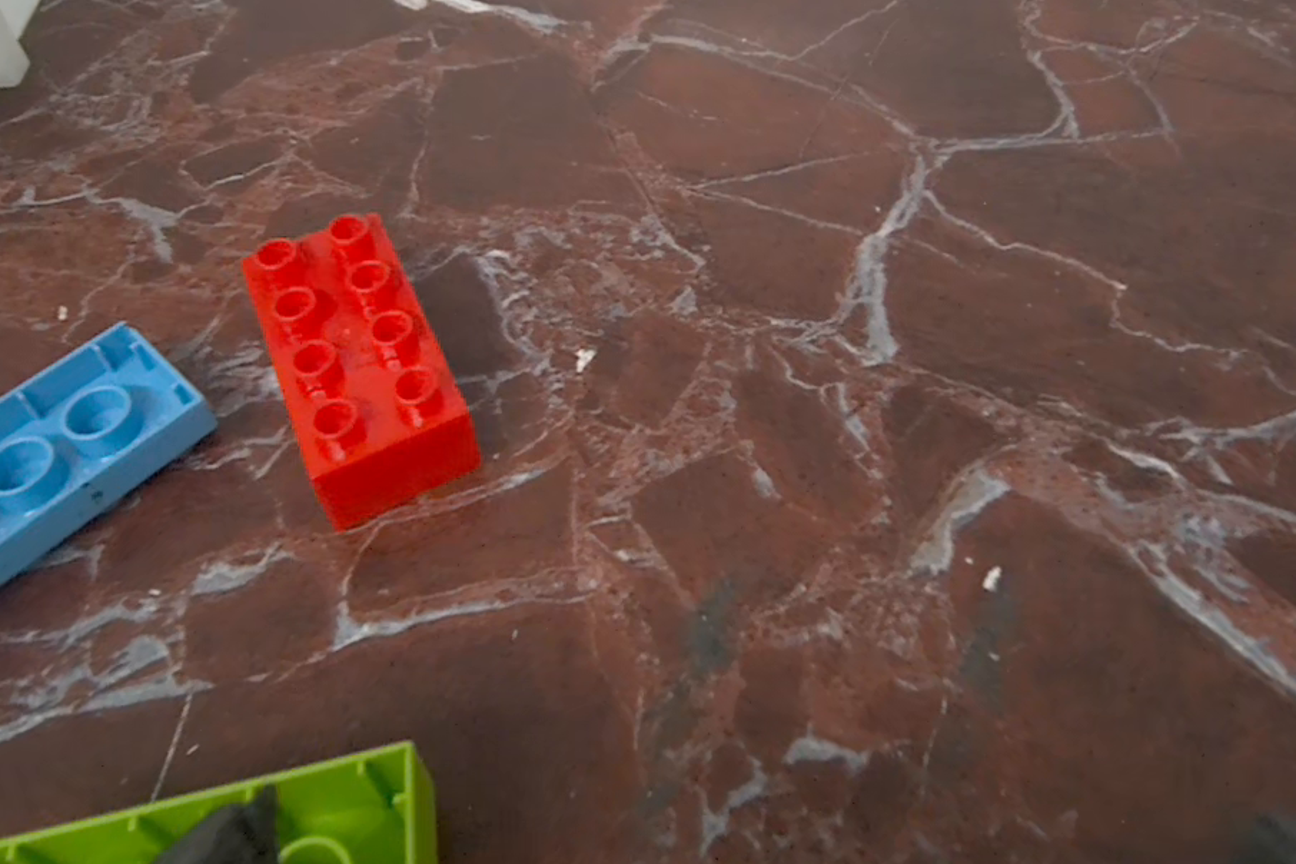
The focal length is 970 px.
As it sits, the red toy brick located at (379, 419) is 2cm tall.
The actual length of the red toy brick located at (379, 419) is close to 6cm.
